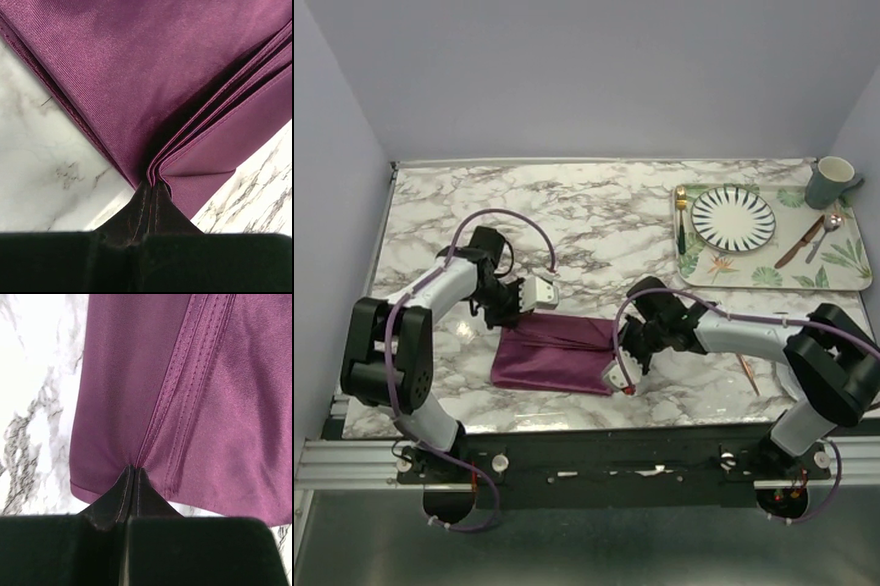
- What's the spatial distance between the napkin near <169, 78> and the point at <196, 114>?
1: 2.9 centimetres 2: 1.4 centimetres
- 1: 2.9 centimetres
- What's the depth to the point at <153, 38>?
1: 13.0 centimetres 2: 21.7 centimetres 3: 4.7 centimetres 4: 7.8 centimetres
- 1: 13.0 centimetres
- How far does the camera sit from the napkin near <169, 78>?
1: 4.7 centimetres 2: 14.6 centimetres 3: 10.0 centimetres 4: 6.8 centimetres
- 2: 14.6 centimetres
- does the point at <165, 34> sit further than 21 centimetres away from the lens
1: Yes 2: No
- 2: No
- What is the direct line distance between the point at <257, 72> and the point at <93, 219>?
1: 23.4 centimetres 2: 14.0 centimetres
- 2: 14.0 centimetres
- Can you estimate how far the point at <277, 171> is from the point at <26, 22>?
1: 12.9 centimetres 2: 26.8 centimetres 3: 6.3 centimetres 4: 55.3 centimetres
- 2: 26.8 centimetres
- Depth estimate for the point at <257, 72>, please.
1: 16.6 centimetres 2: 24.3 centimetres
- 1: 16.6 centimetres
